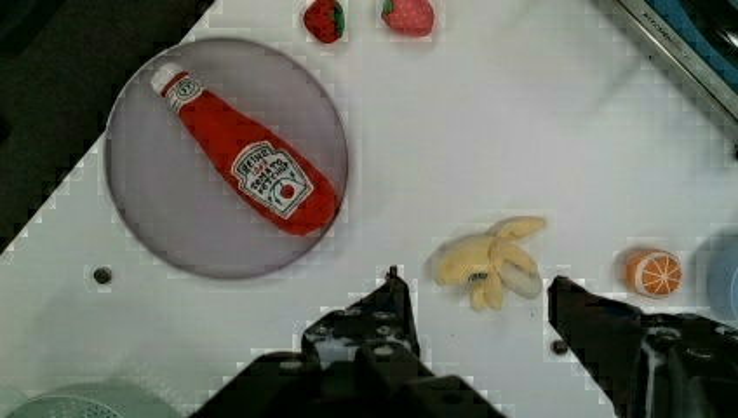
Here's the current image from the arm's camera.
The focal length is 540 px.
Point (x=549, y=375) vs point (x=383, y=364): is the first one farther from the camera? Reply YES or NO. YES
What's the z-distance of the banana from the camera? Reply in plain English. 553 mm, roughly.
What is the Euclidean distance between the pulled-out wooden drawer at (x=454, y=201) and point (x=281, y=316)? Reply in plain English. I'd need a view that shows the pulled-out wooden drawer, and this one doesn't.
